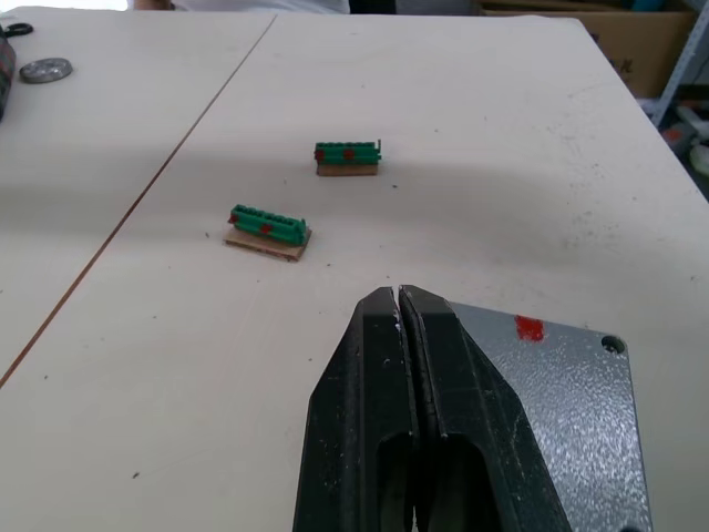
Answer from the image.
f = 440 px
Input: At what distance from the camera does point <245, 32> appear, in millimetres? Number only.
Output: 551
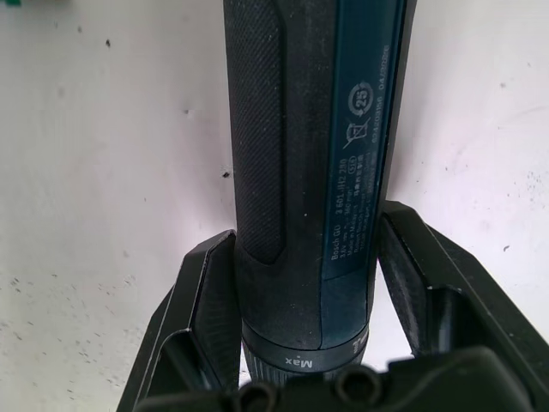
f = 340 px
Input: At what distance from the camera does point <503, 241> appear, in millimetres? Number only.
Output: 120
